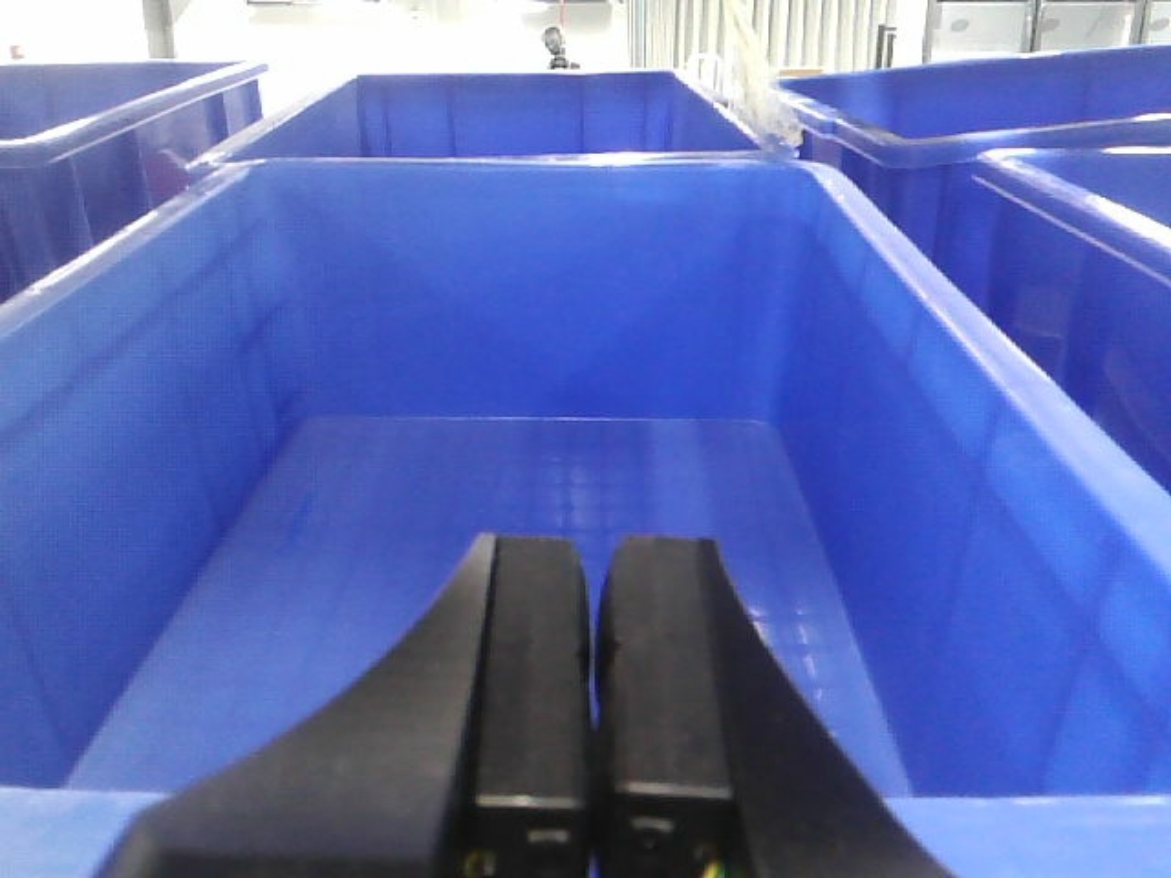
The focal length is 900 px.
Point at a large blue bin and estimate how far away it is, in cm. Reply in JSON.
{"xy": [641, 110], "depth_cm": 93.8}
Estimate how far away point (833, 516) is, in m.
0.424
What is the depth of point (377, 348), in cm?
54.3
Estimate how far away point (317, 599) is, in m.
0.412
